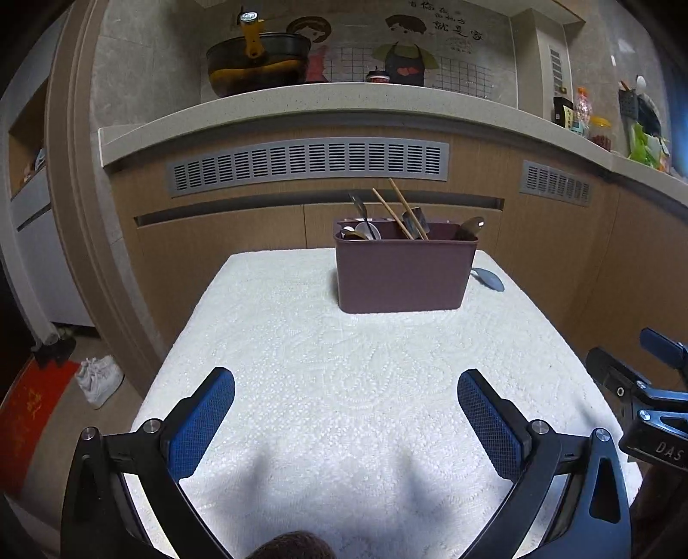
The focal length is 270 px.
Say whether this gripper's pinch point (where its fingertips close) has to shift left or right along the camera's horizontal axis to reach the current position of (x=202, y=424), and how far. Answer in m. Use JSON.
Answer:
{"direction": "left", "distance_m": 0.051}

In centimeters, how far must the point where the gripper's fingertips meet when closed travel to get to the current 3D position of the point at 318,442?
12.0

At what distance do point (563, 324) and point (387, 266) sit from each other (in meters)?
0.840

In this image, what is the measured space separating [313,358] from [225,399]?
0.193 metres

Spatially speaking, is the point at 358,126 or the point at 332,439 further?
the point at 358,126

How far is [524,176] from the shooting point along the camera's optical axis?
18.09 inches

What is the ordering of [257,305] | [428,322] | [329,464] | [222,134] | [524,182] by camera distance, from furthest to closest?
[524,182]
[222,134]
[257,305]
[428,322]
[329,464]

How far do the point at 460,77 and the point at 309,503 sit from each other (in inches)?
51.28

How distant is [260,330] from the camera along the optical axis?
327 mm

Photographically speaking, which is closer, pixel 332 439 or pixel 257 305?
pixel 332 439

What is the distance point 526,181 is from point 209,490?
741 mm

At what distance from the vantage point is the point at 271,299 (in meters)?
0.384

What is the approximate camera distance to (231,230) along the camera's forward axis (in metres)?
0.523

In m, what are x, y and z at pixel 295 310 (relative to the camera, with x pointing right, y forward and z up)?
(-0.068, 0.363, -0.027)

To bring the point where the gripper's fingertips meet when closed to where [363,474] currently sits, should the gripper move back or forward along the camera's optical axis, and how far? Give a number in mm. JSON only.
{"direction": "forward", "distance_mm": 43}

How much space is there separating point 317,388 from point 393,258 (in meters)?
0.173

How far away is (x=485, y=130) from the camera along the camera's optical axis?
0.414 metres

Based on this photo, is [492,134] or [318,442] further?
[492,134]

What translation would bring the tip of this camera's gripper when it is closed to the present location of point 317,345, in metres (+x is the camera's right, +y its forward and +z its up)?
(-0.032, 0.174, -0.029)

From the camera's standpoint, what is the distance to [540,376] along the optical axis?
0.784 feet

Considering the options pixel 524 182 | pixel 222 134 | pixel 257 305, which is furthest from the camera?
pixel 524 182

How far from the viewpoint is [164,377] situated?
0.247 metres

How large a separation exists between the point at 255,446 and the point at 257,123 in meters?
0.511

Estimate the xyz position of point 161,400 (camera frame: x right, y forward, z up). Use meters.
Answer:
(-0.200, 0.218, -0.120)

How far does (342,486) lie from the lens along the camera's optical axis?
0.541ft

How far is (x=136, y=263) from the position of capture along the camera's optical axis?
0.549m

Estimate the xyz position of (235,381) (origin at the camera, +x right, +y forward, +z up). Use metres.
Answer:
(-0.117, 0.254, -0.097)
